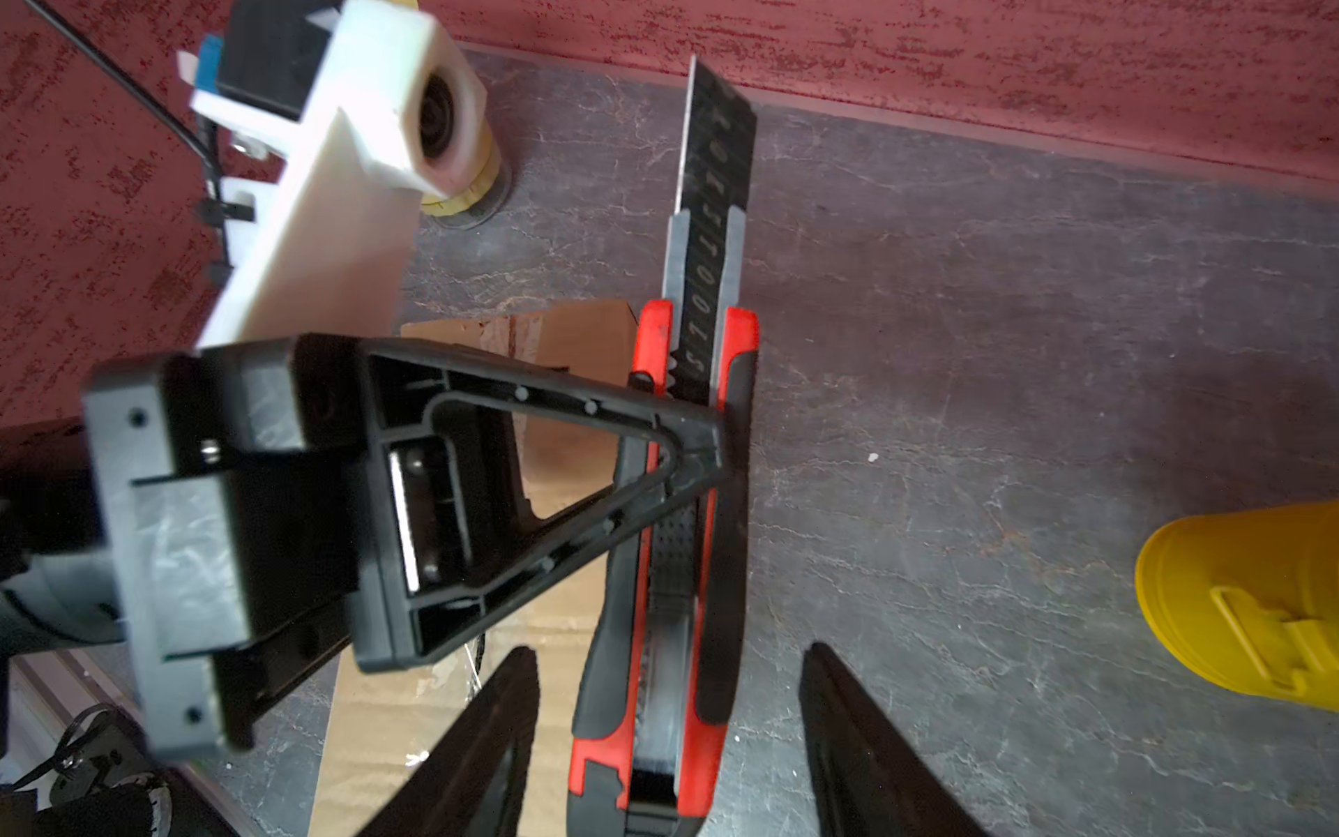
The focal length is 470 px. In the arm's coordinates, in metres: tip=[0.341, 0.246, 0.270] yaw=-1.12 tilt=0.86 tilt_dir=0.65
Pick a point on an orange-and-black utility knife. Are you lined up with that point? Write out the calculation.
Orange-and-black utility knife: at (667, 646)
Going straight down, the gripper lands at: (679, 660)
Offset right in the image ≈ -0.003 m
Offset up in the image ≈ 0.003 m
Image right, in the arm's axes = (cos(yaw), sin(yaw)) = (cos(-1.12), sin(-1.12)) = (0.436, -0.900)
Image up, in the arm's axes = (-sin(yaw), cos(yaw)) = (0.900, 0.436)
Move = offset right × image right + offset up × image up = -0.003 × (0.436, -0.900) + 0.003 × (0.900, 0.436) = (0.001, 0.004) m
New position = tip + move = (0.341, 0.246) + (0.001, 0.004) = (0.342, 0.250) m
Distance to move = √(0.001² + 0.004²) = 0.004 m
Lined up (within 0.02 m)? 0.004 < 0.02, so yes
